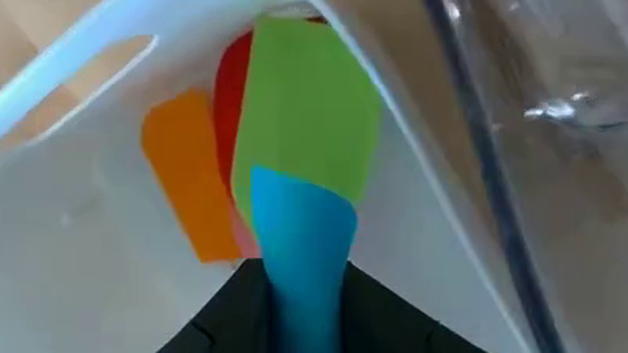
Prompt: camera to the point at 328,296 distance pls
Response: 3.4 in.

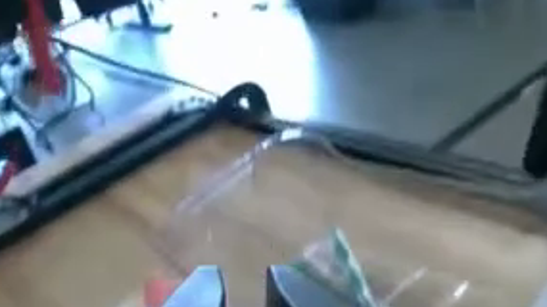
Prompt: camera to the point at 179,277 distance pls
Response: 22.2 in.

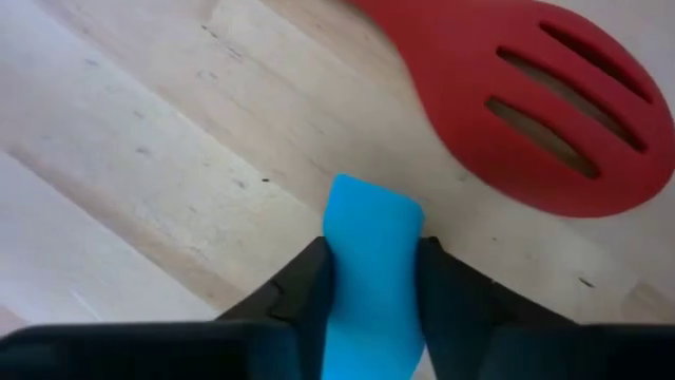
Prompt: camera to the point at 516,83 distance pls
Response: 3.9 in.

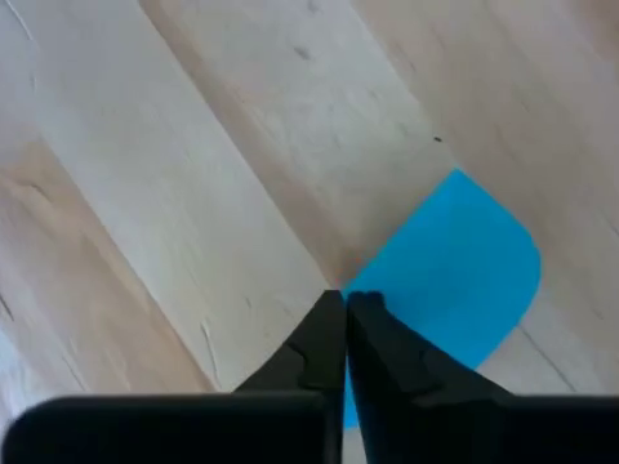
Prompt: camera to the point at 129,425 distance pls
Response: 1.4 in.

